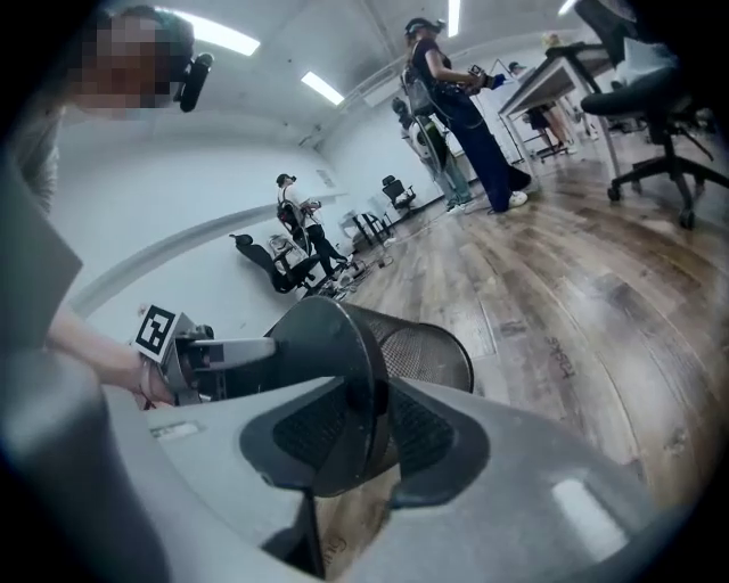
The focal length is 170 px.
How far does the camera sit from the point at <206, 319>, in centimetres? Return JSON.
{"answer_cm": 133.3}
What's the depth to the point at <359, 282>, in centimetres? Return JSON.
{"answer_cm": 154.8}
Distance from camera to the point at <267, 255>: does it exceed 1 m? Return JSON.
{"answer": true}
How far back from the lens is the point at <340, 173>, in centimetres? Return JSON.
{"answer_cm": 443.2}
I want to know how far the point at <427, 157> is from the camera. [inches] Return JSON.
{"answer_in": 65.1}
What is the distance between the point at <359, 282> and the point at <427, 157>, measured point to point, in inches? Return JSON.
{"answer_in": 66.7}
